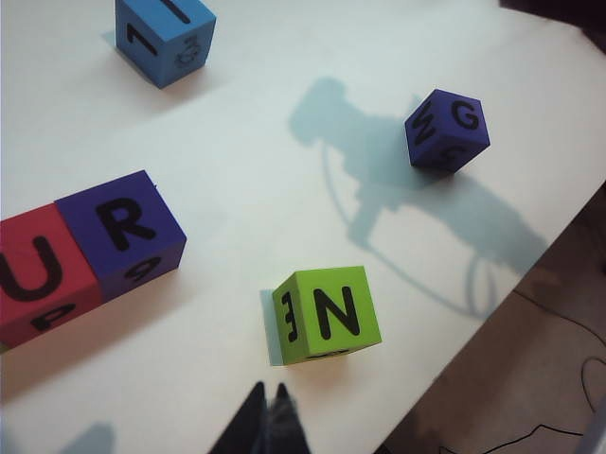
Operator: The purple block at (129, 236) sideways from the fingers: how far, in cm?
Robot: left: 9.2 centimeters
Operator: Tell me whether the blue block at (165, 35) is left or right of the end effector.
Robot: left
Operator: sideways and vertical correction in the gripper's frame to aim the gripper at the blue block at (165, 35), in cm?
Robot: left: 9.5 centimeters, up: 5.1 centimeters
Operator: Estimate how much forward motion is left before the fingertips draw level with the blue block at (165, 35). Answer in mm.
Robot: 264 millimeters
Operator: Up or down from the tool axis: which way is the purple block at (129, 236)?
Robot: down
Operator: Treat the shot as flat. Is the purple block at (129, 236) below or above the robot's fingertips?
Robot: above
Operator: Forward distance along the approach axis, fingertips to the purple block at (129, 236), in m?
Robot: 0.140 meters
